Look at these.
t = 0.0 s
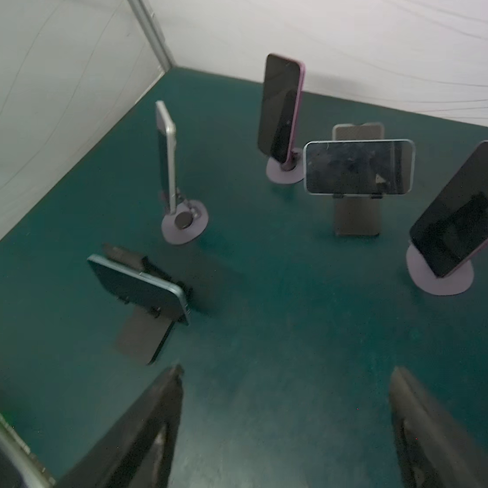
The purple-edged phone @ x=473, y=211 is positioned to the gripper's right.
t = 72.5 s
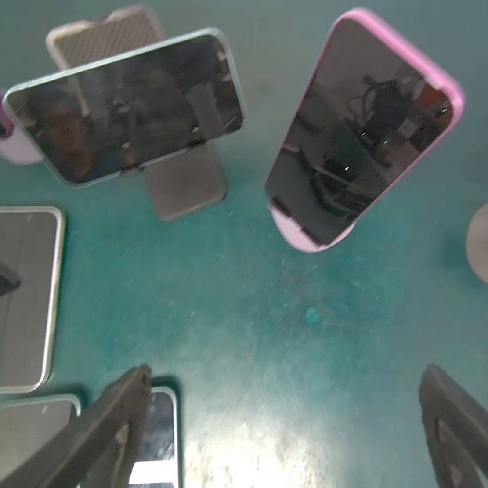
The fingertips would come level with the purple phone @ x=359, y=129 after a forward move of 10.1 cm.
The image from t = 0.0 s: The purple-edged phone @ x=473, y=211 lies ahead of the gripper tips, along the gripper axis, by 21.2 cm.
